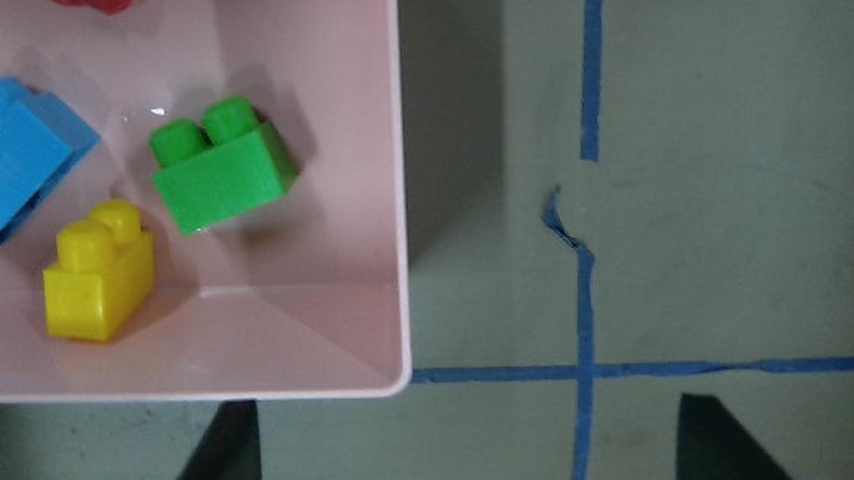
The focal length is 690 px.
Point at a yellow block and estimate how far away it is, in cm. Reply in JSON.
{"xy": [101, 276], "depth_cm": 35.6}
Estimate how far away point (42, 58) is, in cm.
38.6
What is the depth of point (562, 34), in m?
0.39
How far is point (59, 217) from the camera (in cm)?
41.3
